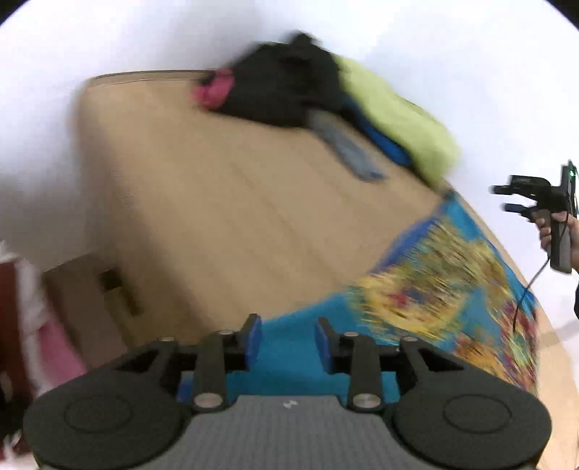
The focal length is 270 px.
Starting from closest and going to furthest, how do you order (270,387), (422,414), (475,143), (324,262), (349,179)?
(422,414), (270,387), (324,262), (349,179), (475,143)

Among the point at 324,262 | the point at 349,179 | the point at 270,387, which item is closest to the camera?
the point at 270,387

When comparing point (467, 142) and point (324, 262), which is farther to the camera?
point (467, 142)

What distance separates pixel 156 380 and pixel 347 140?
47.7 centimetres

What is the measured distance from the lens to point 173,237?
0.203 metres

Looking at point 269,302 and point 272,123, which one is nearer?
point 269,302

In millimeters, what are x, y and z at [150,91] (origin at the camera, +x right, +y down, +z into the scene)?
(-212, -253, 318)

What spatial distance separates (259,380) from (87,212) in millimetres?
498

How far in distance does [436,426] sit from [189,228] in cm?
21.5

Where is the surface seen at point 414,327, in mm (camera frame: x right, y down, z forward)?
(130, 73, 253)

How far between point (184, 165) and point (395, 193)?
343 mm

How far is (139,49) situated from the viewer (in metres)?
0.308

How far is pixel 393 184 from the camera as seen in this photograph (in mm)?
458

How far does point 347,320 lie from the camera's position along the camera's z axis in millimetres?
224

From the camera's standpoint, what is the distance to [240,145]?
1.047ft

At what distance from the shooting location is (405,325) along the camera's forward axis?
24.8 cm

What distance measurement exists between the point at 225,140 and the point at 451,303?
14.18 inches

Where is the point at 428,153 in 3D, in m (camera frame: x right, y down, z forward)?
(0.333, -0.246, 0.555)

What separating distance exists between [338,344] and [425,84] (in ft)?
2.944

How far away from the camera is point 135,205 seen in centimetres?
20.5

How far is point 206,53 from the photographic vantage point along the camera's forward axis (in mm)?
412

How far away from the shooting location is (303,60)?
428mm

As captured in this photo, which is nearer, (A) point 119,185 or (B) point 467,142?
(A) point 119,185
